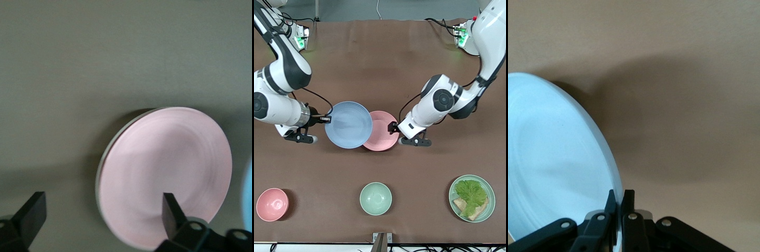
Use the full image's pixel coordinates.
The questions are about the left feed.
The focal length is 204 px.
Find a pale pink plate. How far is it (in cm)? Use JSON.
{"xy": [167, 173], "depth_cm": 28.7}
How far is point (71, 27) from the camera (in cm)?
23.3
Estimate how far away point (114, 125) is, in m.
0.267
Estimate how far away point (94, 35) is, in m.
0.241
